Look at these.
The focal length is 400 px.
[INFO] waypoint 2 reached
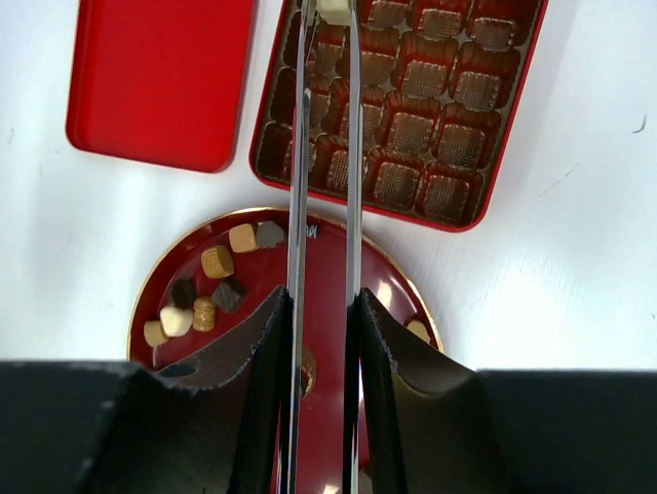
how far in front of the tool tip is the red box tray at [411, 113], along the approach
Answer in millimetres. 216
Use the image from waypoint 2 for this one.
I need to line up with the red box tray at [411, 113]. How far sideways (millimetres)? right by 69
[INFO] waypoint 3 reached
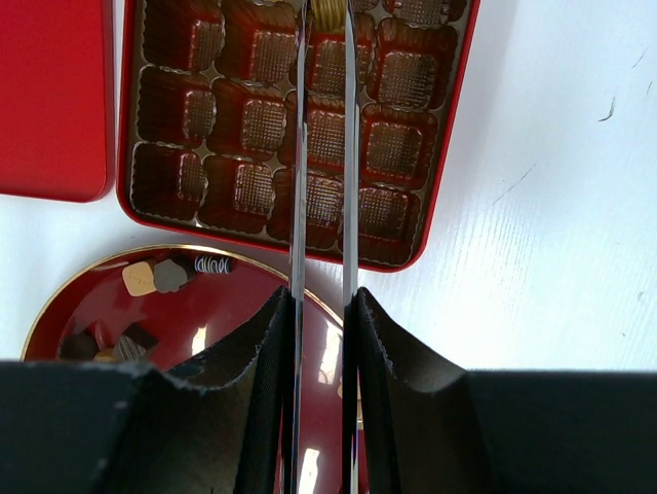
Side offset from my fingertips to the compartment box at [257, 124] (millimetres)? left by 46
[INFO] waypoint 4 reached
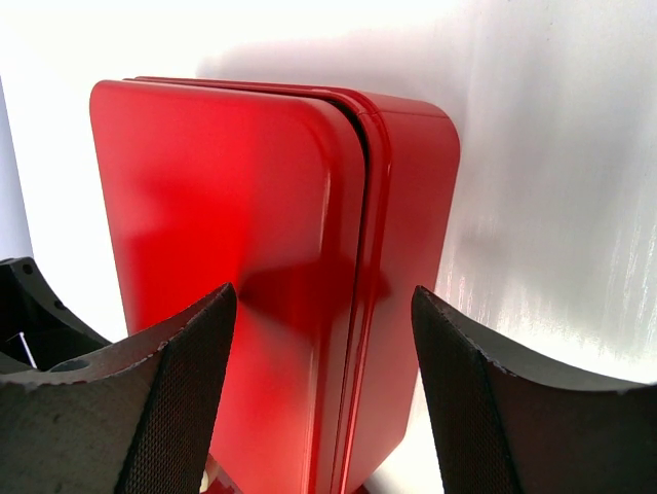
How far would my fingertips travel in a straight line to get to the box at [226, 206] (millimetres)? 47
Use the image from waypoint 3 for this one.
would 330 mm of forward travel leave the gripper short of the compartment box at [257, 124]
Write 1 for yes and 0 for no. 0
